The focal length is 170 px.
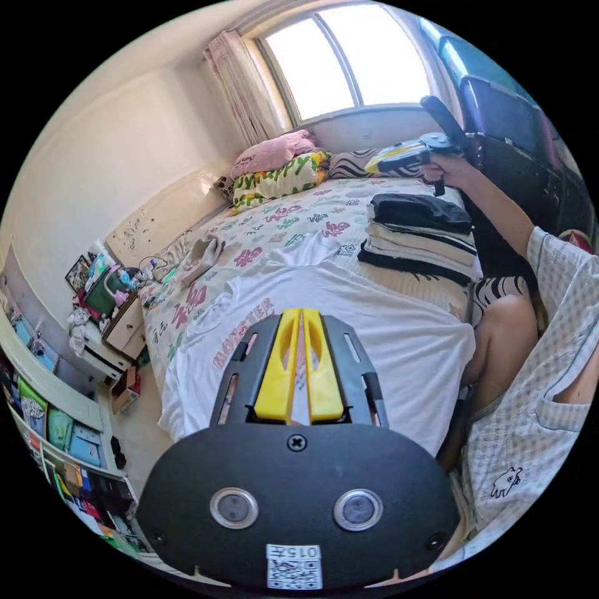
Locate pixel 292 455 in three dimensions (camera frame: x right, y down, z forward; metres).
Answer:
(-0.003, 0.045, 0.041)

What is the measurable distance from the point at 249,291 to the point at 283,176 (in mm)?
1288

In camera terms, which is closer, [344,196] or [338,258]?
[338,258]

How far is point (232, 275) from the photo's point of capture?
71.4 cm

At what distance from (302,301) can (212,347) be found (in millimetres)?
302

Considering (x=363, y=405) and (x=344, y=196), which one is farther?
(x=344, y=196)

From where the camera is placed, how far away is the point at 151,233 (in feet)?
4.804

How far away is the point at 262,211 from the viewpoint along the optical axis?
4.011ft

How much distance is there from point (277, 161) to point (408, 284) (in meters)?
1.636

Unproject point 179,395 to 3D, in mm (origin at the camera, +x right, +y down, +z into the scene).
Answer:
(-363, 269, 403)

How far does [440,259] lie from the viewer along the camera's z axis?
37.4 cm

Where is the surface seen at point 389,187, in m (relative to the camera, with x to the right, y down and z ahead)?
(0.553, -0.740, 0.881)

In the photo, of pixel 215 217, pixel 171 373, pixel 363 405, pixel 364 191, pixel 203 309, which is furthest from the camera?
pixel 215 217

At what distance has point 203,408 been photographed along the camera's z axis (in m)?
0.353

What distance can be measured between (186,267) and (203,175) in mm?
1630

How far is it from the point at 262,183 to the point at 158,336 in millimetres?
1527

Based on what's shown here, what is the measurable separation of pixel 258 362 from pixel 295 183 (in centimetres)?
159.3

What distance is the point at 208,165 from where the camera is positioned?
5.495ft

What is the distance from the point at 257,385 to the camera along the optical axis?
0.228 feet

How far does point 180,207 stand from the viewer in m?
1.626

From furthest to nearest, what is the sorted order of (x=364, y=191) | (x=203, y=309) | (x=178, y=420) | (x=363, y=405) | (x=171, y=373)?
(x=364, y=191)
(x=203, y=309)
(x=171, y=373)
(x=178, y=420)
(x=363, y=405)

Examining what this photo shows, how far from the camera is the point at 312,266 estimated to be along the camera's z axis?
555 millimetres

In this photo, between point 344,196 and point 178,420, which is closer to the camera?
point 178,420
